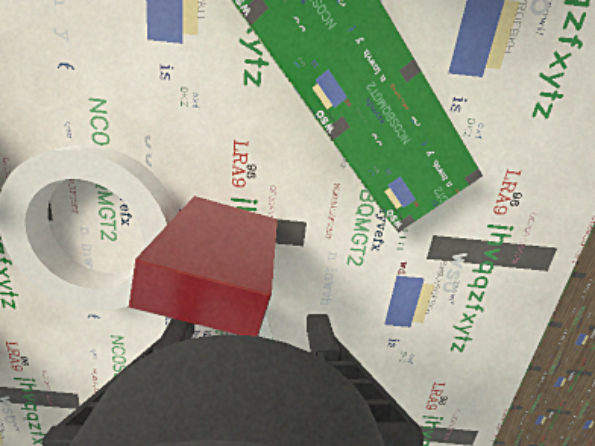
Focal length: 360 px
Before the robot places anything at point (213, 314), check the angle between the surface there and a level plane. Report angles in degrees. 0 deg
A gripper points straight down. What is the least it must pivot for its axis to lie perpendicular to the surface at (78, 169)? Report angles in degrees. 0 deg
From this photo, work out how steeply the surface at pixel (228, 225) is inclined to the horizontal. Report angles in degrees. 90 deg
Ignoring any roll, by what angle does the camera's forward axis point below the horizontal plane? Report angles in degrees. 71 deg
